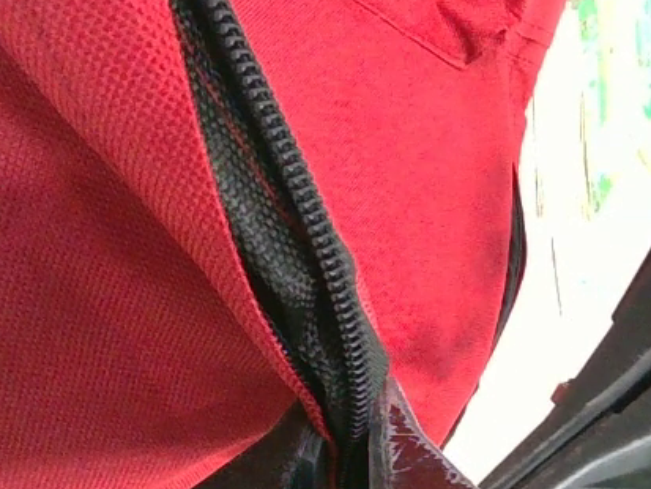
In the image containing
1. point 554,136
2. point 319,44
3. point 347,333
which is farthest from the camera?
point 554,136

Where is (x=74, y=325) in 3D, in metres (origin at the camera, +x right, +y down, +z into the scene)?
(-0.051, 0.017, 0.145)

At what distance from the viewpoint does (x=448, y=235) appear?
25.0 centimetres

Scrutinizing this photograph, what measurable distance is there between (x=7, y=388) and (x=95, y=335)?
19 mm

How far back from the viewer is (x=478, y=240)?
261 mm

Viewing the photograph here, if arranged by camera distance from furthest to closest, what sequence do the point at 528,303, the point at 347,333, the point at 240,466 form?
the point at 528,303 > the point at 347,333 > the point at 240,466

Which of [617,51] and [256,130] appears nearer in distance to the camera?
[256,130]

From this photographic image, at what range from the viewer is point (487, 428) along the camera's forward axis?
0.485 meters

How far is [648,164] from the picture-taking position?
55.2 centimetres

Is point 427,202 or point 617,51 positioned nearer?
point 427,202

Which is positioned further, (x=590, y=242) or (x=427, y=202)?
(x=590, y=242)

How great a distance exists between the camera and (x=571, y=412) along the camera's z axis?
7.42 inches

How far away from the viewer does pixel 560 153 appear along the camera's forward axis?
0.390m

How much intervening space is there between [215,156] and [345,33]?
0.414 ft

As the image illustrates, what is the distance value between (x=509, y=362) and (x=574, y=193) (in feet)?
0.507

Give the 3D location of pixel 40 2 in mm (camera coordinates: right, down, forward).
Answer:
(-39, -33, 99)

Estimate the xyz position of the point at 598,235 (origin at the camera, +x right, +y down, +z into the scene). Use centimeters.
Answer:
(24.8, -0.8, 59.5)

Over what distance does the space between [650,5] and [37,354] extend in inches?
18.75

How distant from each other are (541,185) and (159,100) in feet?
1.126

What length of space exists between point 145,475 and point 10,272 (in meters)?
0.053

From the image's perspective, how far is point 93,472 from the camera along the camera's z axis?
0.489 feet

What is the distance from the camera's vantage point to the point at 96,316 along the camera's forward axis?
0.145m

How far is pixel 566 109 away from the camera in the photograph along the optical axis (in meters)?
0.373
